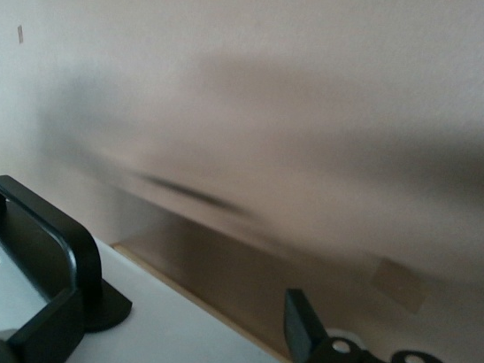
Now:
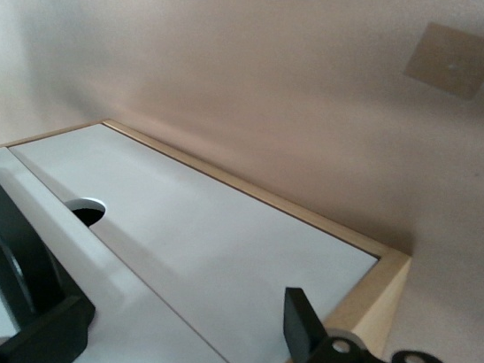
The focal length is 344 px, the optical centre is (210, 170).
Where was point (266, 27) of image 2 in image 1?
[270, 223]
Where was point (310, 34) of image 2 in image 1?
[302, 238]
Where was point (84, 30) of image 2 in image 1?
[109, 173]
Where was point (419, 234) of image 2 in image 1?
out of view
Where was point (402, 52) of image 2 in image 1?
[367, 270]
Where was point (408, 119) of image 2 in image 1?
[374, 316]
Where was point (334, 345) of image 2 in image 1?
on the gripper
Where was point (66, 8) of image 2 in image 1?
[95, 151]
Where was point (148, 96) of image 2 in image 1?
[162, 240]
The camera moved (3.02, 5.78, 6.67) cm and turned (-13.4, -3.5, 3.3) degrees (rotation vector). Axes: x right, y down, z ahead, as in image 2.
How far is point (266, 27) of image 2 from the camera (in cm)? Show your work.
In image 1: (270, 223)
Lens distortion: small
With the camera's turn undone = (270, 223) rotated by (13.4, 3.5, -3.3) degrees = (292, 138)
Shift in y = 138 - 27 = 111 px
Pixels from centre = 138 - 170 = -32 px
Depth = (focal length * move down - pixels from centre * move ahead) / shift = (344 * 5.78 - (-32) * 6.67) / 111 = (1988.32 - (-213.44)) / 111 = 2201.76 / 111 = 19.8 cm
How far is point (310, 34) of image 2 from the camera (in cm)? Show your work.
In image 1: (302, 238)
Lens distortion: small
With the camera's turn undone = (302, 238) rotated by (13.4, 3.5, -3.3) degrees = (325, 151)
Shift in y = 151 - 34 = 117 px
Pixels from centre = 151 - 170 = -19 px
Depth = (focal length * move down - pixels from centre * move ahead) / shift = (344 * 5.78 - (-19) * 6.67) / 117 = (1988.32 - (-126.73)) / 117 = 2115.05 / 117 = 18.1 cm
